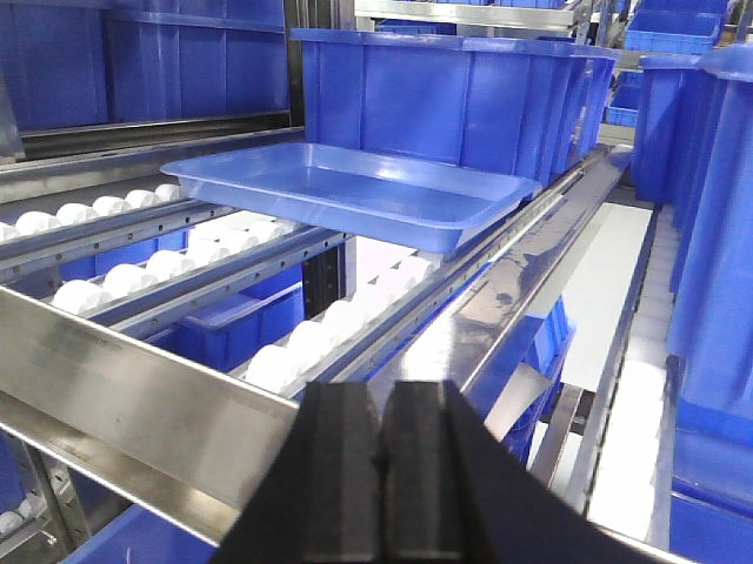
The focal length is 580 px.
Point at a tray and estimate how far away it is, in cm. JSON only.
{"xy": [341, 188], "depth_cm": 68.4}
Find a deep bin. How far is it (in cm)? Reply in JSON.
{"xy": [440, 94], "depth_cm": 68.2}
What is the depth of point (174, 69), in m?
0.86
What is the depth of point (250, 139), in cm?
79.6
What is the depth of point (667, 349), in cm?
31.6
